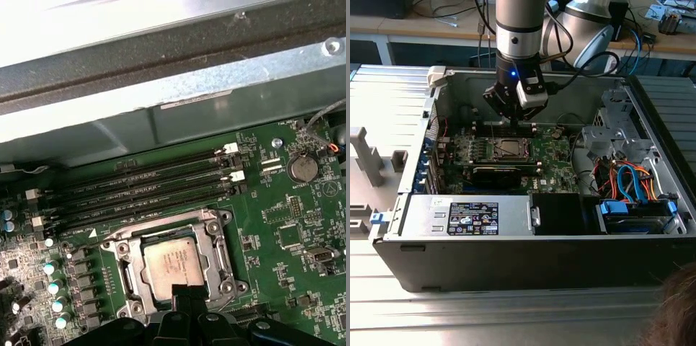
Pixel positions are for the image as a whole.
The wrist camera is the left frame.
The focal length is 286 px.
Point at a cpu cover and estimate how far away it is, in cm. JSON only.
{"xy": [219, 253], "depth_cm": 21.3}
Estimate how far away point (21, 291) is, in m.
0.219
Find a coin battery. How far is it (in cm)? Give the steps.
Pixel: (302, 170)
Edge pixels: (288, 168), (318, 168)
Span in the image = 318 − 288 = 30 px
Physical span ≈ 2.2 cm
Depth = focal length × physical span / span in the image = 286 × 2.2 / 30 = 21.0 cm
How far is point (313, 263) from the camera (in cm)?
21.9
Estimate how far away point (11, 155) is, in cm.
16.0
